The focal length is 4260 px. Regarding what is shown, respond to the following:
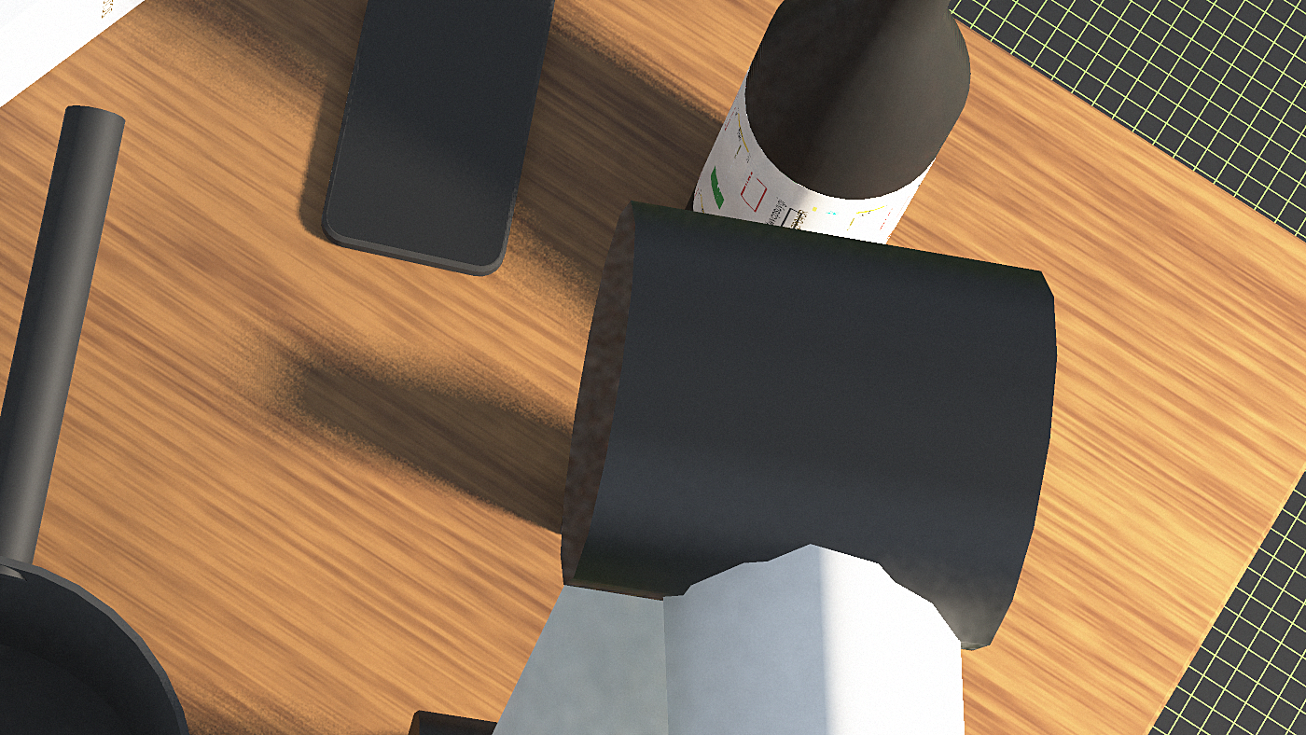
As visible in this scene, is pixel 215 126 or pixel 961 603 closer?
pixel 961 603

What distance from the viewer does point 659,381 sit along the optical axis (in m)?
1.009

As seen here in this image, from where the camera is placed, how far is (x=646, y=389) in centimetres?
100.9

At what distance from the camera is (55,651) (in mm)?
1577

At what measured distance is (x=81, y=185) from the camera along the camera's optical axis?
153.3cm

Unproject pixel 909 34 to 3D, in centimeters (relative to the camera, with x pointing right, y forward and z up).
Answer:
(8.8, 146.6, 11.4)

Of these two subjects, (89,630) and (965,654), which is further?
(965,654)

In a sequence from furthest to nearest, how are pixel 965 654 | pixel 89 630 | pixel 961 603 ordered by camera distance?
pixel 965 654, pixel 89 630, pixel 961 603

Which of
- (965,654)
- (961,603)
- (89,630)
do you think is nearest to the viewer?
(961,603)

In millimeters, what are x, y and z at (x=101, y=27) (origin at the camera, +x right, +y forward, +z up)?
(-217, 1679, 134)

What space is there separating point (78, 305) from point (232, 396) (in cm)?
12.5

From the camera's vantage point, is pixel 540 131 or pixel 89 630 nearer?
pixel 89 630

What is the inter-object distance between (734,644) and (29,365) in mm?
553

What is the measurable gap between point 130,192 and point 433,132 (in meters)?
0.122

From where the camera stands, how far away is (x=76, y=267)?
1.529 metres

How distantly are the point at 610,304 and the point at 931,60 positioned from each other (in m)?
0.450

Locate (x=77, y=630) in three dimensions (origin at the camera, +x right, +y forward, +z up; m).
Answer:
(-0.208, 1.541, -0.095)

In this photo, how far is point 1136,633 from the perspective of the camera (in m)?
1.670

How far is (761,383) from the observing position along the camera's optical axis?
1012 mm

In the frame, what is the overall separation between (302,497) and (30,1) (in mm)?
215

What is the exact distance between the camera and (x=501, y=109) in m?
1.692

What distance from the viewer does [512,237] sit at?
1.683 m

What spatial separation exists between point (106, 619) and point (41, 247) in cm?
13.7
